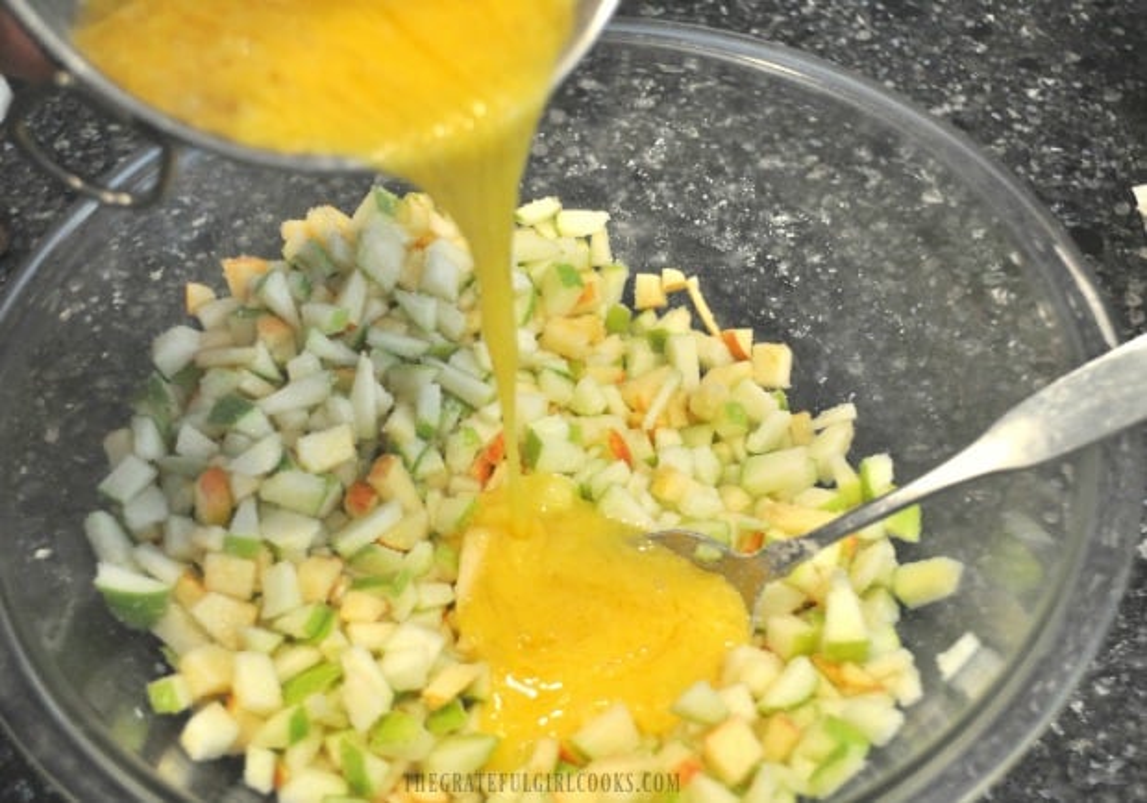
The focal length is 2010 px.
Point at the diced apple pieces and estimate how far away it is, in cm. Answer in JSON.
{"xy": [927, 580], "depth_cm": 46.7}
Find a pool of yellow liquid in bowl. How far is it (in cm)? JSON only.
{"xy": [583, 617], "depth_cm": 46.5}
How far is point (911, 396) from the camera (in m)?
0.51
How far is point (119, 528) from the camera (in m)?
0.47
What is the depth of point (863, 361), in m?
0.52
